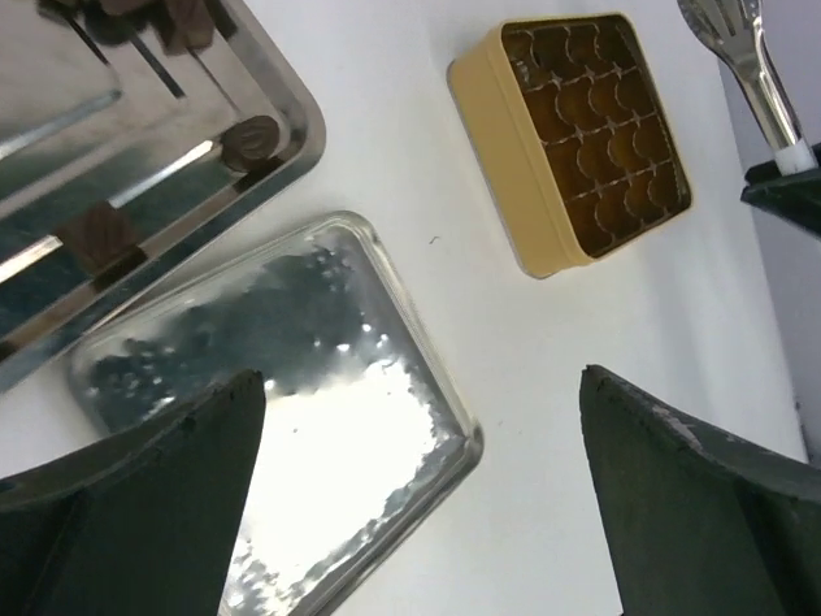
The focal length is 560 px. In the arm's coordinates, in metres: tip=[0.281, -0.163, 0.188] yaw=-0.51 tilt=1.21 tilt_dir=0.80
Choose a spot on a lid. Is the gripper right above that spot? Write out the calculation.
Lid: pixel (283, 382)
Where the gripper would land: (229, 410)
Offset right in the image ≈ 0.028 m
Offset up in the image ≈ 0.016 m
Image right, in the arm's axes = (cos(yaw), sin(yaw)) = (cos(-0.51), sin(-0.51)) = (0.873, -0.488)
Image up, in the arm's axes = (-sin(yaw), cos(yaw)) = (0.488, 0.873)
Move = offset right · image right + offset up · image up = 0.028 · (0.873, -0.488) + 0.016 · (0.488, 0.873) = (0.032, 0.000) m
Target = tip + move = (0.281, -0.163) + (0.032, 0.000) = (0.313, -0.163) m
Distance to move = √(0.032² + 0.000²) = 0.032 m
Lined up (within 0.02 m)? 0.032 ≥ 0.02, so no
